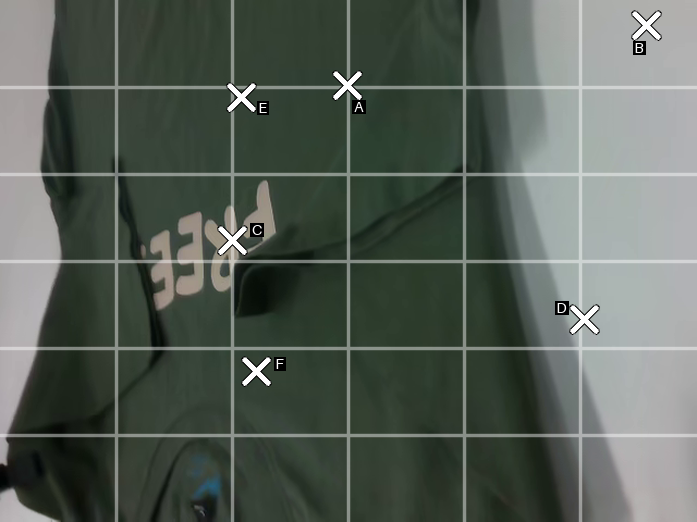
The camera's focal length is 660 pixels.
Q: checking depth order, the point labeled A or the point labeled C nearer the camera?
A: The point labeled A is in front.
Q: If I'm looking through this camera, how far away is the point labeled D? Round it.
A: About 23 cm from the camera.
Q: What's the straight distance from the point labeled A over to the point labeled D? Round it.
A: Best guess: 17 cm.
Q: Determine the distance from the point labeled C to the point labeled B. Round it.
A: I get 25 cm.
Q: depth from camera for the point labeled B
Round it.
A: The camera is 22 cm from the point labeled B.
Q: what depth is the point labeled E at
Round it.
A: Depth: 40 cm.
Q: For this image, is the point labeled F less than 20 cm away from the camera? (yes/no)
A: No.
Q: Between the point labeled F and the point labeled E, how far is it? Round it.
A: They're about 17 cm apart.
